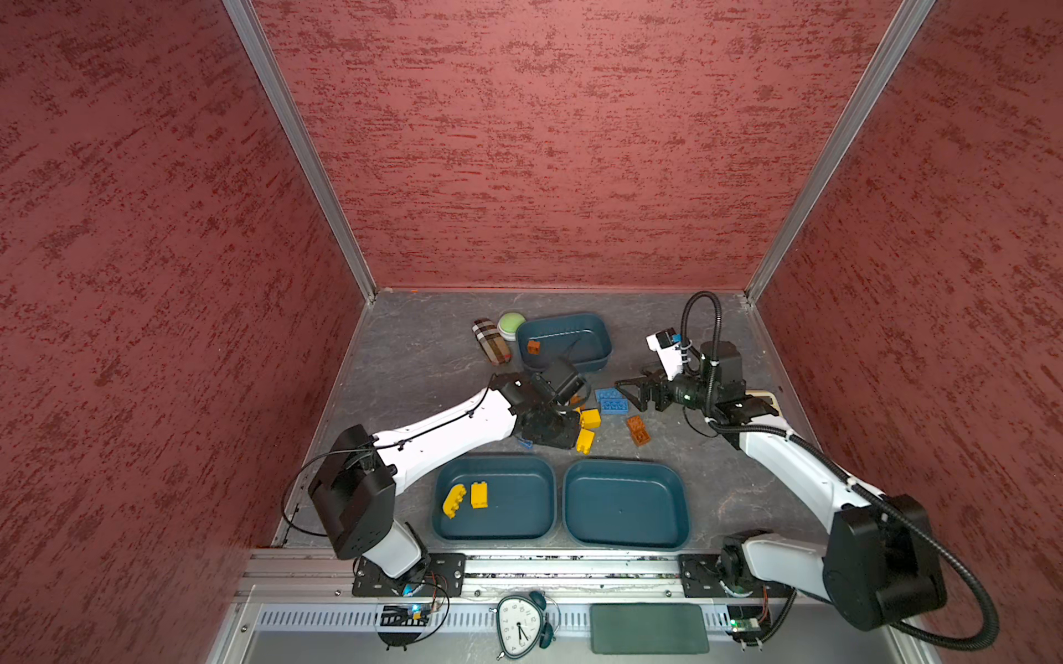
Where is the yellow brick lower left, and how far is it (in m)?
(480, 491), 0.832 m
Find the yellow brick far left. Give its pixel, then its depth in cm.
(452, 500), 81.2 cm
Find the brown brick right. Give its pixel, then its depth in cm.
(639, 428), 94.2 cm
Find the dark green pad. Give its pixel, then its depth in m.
(616, 629), 0.680 m
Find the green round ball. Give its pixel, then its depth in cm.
(507, 325), 112.2 cm
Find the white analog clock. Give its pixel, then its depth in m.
(519, 623), 0.669 m
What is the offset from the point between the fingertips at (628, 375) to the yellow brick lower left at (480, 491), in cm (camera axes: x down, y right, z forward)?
23.8, -30.8, -0.5
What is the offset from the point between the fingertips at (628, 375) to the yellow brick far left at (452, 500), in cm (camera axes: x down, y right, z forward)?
25.0, -36.2, -2.5
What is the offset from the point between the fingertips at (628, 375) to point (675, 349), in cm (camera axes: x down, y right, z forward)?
-6.0, 6.8, -9.2
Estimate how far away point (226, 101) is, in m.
0.715
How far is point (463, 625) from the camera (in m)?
0.708
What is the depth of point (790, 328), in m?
1.118
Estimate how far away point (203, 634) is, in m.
0.660
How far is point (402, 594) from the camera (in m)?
0.661
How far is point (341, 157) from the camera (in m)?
0.961
